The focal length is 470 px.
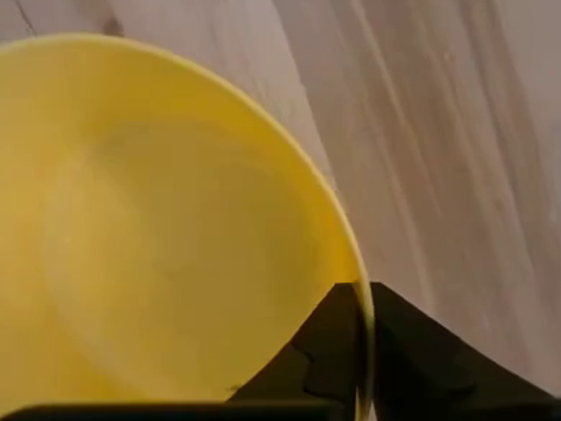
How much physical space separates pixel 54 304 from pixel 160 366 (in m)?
0.036

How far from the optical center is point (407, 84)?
0.409ft

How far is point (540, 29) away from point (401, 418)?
3.97 inches

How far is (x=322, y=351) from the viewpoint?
7.1cm

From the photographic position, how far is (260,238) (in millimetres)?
137

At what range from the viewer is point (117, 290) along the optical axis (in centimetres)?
14.6

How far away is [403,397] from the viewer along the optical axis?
7.1 centimetres

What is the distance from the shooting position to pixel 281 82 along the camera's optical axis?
133 mm

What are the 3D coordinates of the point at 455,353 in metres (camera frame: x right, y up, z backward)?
(0.026, -0.022, -0.068)

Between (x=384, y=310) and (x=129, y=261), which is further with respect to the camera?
(x=129, y=261)

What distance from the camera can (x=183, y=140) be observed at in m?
0.134

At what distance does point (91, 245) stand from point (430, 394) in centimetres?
11.4

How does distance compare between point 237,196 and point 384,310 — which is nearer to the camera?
point 384,310

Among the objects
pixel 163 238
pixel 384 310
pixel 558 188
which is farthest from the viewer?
pixel 163 238

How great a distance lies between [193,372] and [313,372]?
9.0 centimetres

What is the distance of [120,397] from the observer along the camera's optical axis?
5.59 inches

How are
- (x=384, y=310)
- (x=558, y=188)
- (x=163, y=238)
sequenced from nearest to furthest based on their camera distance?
1. (x=384, y=310)
2. (x=558, y=188)
3. (x=163, y=238)

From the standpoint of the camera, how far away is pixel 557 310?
0.126 meters

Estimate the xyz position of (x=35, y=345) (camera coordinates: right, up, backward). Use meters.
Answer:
(-0.068, -0.038, -0.136)

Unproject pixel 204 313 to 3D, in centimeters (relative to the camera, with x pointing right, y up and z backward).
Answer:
(-2.3, -3.1, -14.4)

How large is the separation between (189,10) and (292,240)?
0.230 feet
